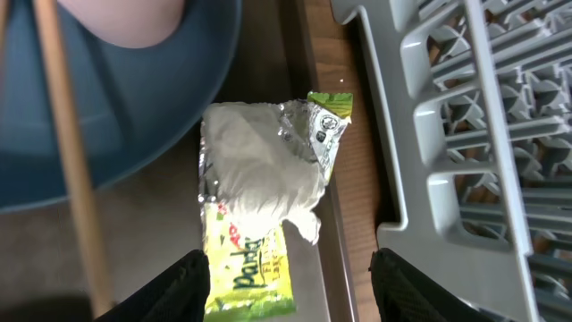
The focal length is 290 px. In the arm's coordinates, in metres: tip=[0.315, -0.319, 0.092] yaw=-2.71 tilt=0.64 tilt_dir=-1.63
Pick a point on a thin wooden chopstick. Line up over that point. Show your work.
Thin wooden chopstick: at (72, 170)
Spot straight below the gripper: (247, 235)
Error right in the picture ≈ -0.075 m
Error up in the picture ≈ 0.031 m
Picture right, in the arm's axes = (cos(yaw), sin(yaw)) = (cos(-2.71), sin(-2.71)) = (-0.908, -0.418)
Picture up, in the arm's axes = (-sin(yaw), cos(yaw)) = (0.418, -0.908)
Move = error right * picture right + error up * picture up = -0.075 * (-0.908, -0.418) + 0.031 * (0.418, -0.908) = (0.081, 0.003) m
Target = tip + move = (0.315, -0.319) + (0.081, 0.003) = (0.396, -0.316) m
Length of the move = sqrt(0.081^2 + 0.003^2) = 0.081 m
Already lined up (within 0.02 m)? 0.081 >= 0.02, so no
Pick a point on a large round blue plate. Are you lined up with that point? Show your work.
Large round blue plate: at (135, 99)
Spot straight below the gripper: (247, 235)
Error right in the picture ≈ -0.061 m
Error up in the picture ≈ 0.075 m
Picture right, in the arm's axes = (cos(yaw), sin(yaw)) = (cos(-2.71), sin(-2.71)) = (-0.908, -0.418)
Picture up, in the arm's axes = (-sin(yaw), cos(yaw)) = (0.418, -0.908)
Move = error right * picture right + error up * picture up = -0.061 * (-0.908, -0.418) + 0.075 * (0.418, -0.908) = (0.087, -0.043) m
Target = tip + move = (0.315, -0.319) + (0.087, -0.043) = (0.402, -0.362) m
Length of the move = sqrt(0.087^2 + (-0.043)^2) = 0.097 m
Lined up (within 0.02 m)? 0.097 >= 0.02, so no
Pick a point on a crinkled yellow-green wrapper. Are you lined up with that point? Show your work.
Crinkled yellow-green wrapper: at (246, 272)
Spot straight below the gripper: (247, 235)
Error right in the picture ≈ 0.003 m
Error up in the picture ≈ -0.025 m
Picture right, in the arm's axes = (cos(yaw), sin(yaw)) = (cos(-2.71), sin(-2.71)) = (-0.908, -0.418)
Picture up, in the arm's axes = (-sin(yaw), cos(yaw)) = (0.418, -0.908)
Move = error right * picture right + error up * picture up = 0.003 * (-0.908, -0.418) + (-0.025) * (0.418, -0.908) = (-0.013, 0.021) m
Target = tip + move = (0.315, -0.319) + (-0.013, 0.021) = (0.302, -0.298) m
Length of the move = sqrt((-0.013)^2 + 0.021^2) = 0.025 m
Lined up (within 0.02 m)? 0.025 >= 0.02, so no
